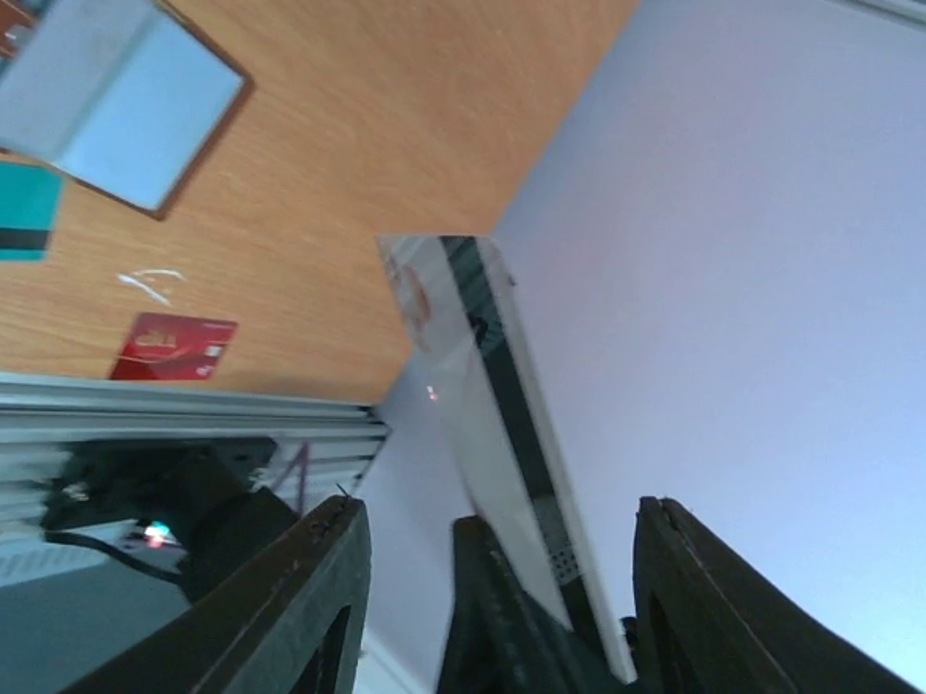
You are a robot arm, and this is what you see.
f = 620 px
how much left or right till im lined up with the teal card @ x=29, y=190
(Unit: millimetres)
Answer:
left: 244
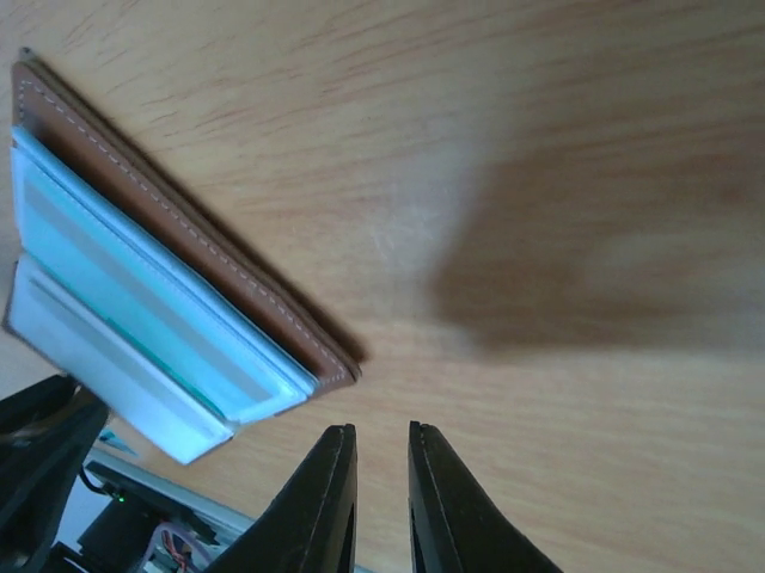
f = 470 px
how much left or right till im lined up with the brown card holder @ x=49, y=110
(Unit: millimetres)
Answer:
left: 77
